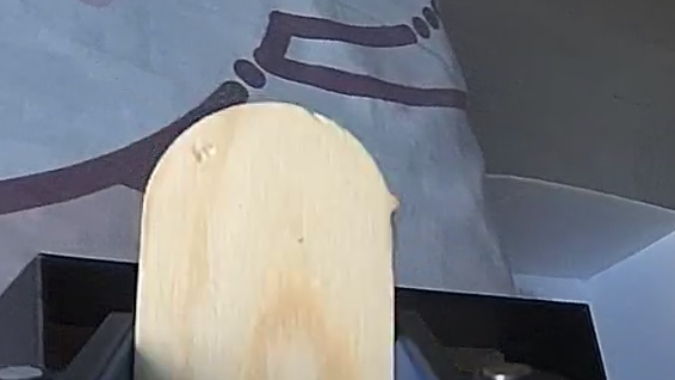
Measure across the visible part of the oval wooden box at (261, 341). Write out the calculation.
Real span ≈ 4.1 cm
Endpoints: (135, 341), (394, 341)
Apparent span = 394 - 135 = 259 px
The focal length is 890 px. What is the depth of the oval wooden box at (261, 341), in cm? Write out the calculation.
Distance = focal length × real span / apparent span = 890 × 4.1 / 259 = 14.1 cm
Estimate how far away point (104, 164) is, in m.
0.301
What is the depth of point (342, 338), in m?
0.138
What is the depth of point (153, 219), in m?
0.145
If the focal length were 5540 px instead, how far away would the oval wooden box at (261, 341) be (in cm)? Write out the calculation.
Distance = focal length × real span / apparent span = 5540 × 4.1 / 259 = 87.7 cm
